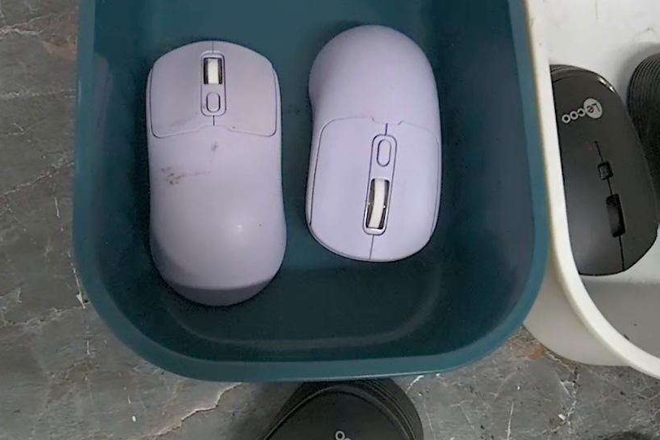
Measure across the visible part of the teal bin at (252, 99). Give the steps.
True size ~ 16.5 cm
Opposite edges: (78, 99), (535, 99)
Size in the image = 535 - 78 = 457 px
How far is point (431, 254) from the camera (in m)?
0.252
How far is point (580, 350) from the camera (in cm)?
21.9
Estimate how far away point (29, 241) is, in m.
0.244
